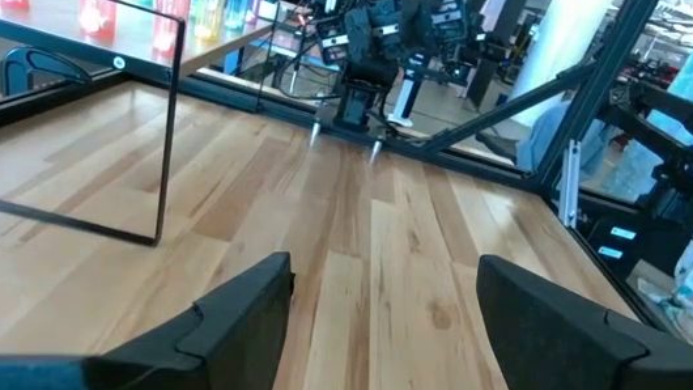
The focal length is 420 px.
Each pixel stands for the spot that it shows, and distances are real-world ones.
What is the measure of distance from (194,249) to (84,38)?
17.6 cm

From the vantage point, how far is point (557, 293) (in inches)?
3.17

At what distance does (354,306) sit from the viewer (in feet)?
1.161

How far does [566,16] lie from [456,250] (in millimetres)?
4339

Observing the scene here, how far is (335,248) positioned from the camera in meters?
0.424

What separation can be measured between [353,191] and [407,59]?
19.3 cm

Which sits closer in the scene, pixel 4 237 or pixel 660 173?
pixel 4 237

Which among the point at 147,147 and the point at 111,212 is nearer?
the point at 111,212

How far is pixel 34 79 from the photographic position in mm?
560

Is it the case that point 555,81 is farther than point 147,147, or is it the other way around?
point 555,81

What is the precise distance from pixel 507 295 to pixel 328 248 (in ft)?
1.107

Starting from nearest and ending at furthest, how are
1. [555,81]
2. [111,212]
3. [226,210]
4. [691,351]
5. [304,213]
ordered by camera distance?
[691,351], [111,212], [226,210], [304,213], [555,81]

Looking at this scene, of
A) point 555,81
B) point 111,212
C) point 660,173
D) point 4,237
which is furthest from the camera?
point 660,173

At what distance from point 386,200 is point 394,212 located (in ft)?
0.096

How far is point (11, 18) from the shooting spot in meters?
0.286

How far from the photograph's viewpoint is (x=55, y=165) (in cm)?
41.4

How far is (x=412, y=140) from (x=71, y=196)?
1.697 feet

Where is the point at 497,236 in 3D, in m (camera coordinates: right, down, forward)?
(0.199, 0.054, 0.551)

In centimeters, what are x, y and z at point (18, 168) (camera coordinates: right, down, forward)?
(-30.2, -2.5, 39.3)

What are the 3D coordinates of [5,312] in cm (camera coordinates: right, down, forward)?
(-20.9, 7.2, 26.0)

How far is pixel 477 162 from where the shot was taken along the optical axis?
78.4 centimetres

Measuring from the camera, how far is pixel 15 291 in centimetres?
27.5

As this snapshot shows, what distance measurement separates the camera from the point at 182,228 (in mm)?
384
